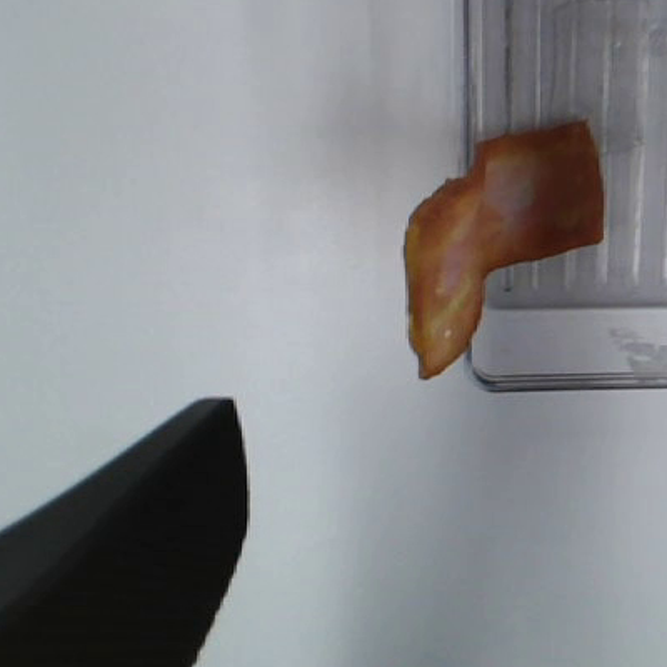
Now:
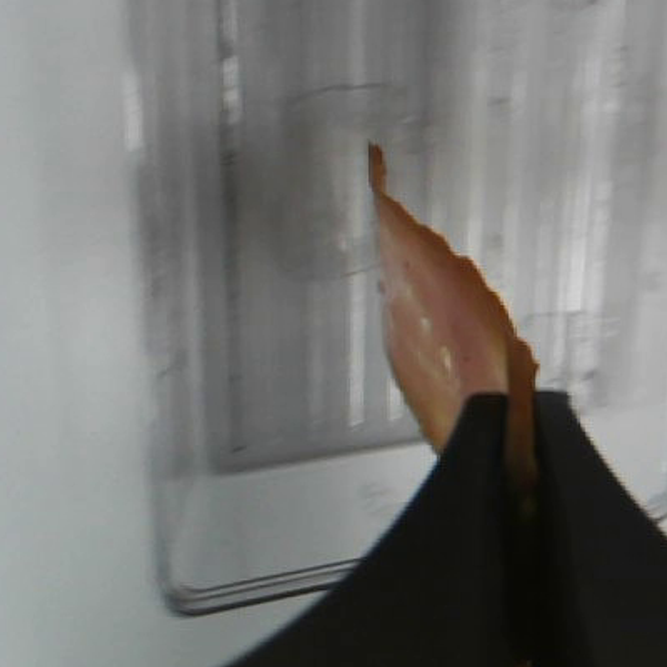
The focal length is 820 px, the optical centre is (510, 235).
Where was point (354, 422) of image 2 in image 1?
[599, 281]
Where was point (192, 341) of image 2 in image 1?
hidden
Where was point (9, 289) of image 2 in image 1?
[349, 141]
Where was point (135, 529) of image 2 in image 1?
hidden
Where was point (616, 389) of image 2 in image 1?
out of view
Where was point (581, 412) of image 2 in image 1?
out of view
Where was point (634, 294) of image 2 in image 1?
out of view
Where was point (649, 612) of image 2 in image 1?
on the gripper
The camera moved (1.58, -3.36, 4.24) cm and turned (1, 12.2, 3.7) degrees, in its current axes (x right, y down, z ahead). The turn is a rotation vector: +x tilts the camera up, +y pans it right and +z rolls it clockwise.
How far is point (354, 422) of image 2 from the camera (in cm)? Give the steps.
Match in image 1: (599, 281)
Lens distortion: small
Without the rotation = (599, 281) rotated by (-1, -12.2, -3.7) degrees = (427, 295)
Disparity in y = 295 - 422 = -127 px
Pixels from centre = 295 - 235 = 60 px
Depth = (focal length * move down - pixels from centre * move ahead) / disparity = (820 * (-3.36) - 60 * 4.24) / (-127) = (-2755.2 - 254.4) / (-127) = -3009.6 / (-127) = 23.7 cm
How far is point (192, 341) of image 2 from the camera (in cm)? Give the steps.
Match in image 1: hidden, so can't triangulate
Depth ~ 22.3 cm
